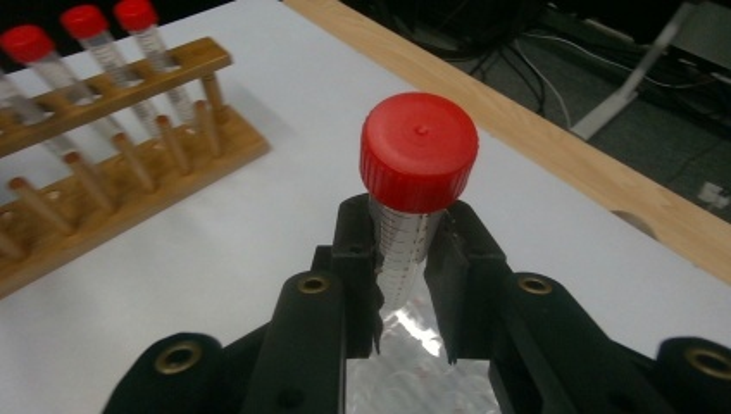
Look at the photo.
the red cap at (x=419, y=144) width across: 1.8 cm.
